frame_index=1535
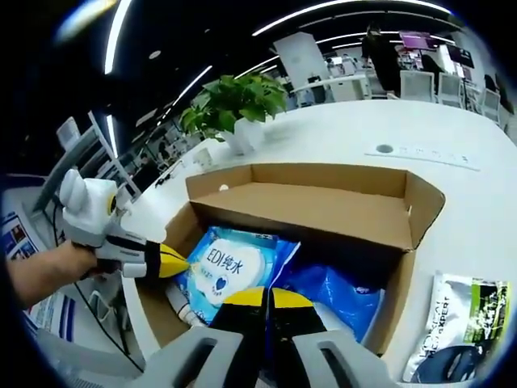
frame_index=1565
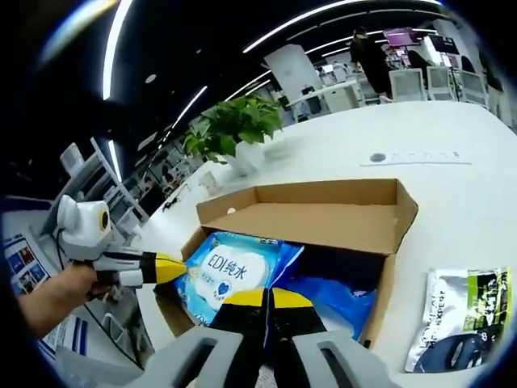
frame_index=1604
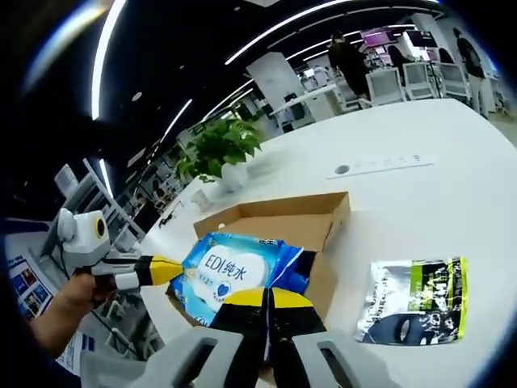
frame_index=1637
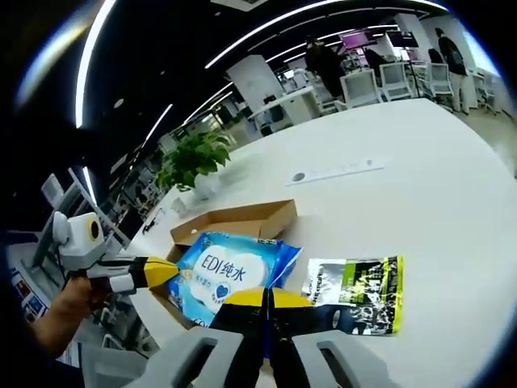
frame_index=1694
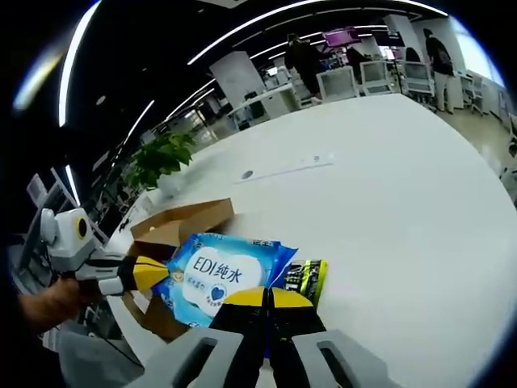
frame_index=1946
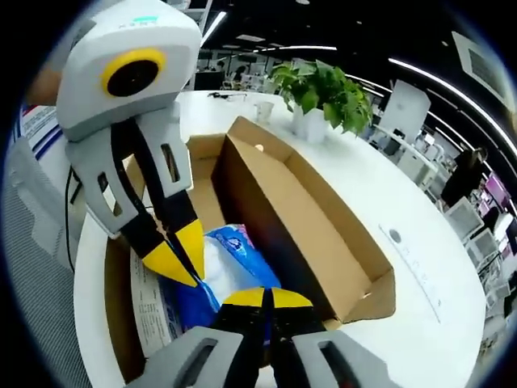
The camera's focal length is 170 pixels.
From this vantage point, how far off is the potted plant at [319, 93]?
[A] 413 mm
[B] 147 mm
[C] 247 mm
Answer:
[A]
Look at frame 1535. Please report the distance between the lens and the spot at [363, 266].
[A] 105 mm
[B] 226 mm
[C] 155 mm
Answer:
[A]
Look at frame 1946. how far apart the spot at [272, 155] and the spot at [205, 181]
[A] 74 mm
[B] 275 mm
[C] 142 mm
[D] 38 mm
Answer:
[C]
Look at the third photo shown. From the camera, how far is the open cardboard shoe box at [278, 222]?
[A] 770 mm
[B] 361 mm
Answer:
[B]
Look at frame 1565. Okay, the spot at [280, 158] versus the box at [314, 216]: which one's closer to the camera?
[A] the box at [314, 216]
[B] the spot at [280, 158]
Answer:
[A]
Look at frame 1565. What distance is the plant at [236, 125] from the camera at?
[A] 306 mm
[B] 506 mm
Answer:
[B]
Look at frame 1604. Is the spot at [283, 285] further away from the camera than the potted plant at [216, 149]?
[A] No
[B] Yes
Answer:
[A]
